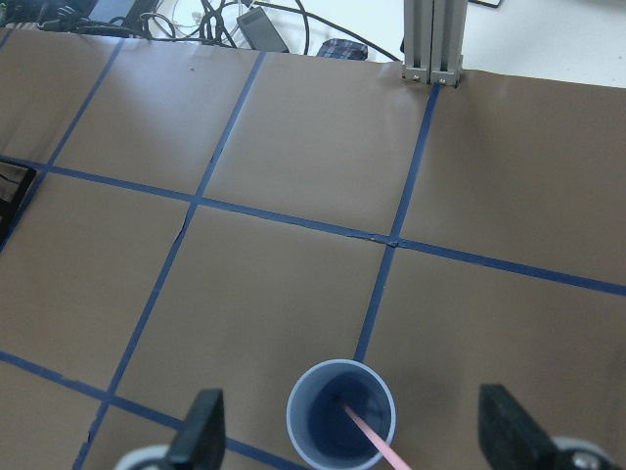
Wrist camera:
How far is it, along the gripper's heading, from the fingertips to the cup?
About 9.1 inches.
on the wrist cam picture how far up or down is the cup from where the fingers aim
Down 5.9 inches.
